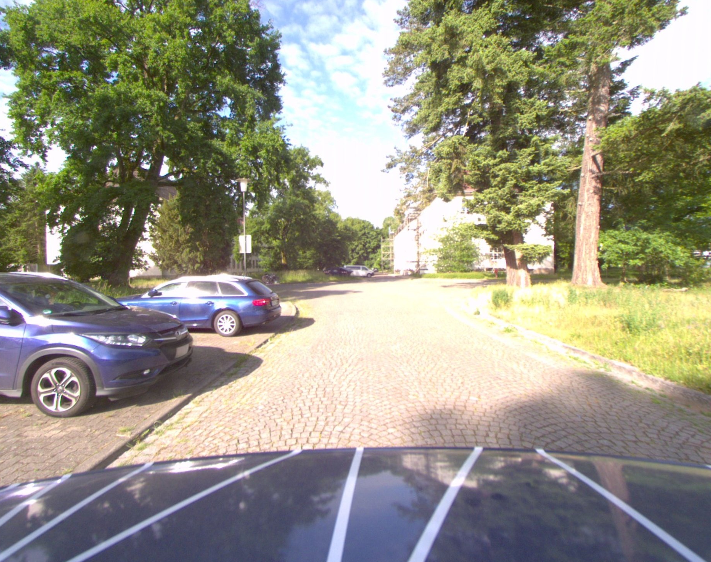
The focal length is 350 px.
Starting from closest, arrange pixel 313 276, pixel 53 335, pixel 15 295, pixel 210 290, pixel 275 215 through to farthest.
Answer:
pixel 53 335
pixel 15 295
pixel 210 290
pixel 313 276
pixel 275 215

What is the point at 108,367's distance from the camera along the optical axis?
3.88m

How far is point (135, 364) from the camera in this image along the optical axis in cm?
412

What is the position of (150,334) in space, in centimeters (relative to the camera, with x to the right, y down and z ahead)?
(-262, 68, 459)

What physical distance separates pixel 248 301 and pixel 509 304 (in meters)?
8.05

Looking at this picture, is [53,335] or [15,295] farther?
[15,295]

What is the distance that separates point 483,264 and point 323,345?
4665cm

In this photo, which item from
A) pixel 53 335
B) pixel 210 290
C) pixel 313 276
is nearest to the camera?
pixel 53 335

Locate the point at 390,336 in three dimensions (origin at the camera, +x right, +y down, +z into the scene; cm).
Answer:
(90, 137, 871)

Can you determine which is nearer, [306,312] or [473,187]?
[306,312]

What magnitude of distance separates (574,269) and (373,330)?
11061 mm

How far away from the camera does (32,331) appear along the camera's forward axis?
13.2 ft

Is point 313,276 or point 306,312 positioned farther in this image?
point 313,276

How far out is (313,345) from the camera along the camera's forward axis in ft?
25.9

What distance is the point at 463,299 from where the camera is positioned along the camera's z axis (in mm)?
18547

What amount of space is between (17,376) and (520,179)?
621 inches

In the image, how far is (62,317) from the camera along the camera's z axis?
538 cm

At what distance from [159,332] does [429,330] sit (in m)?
6.62

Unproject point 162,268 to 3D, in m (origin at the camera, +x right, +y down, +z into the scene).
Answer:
(-22.90, -1.52, 42.20)

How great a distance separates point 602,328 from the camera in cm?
706

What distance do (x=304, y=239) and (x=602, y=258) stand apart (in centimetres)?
4733

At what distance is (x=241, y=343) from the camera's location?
27.8 feet

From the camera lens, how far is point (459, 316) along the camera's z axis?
40.0 ft
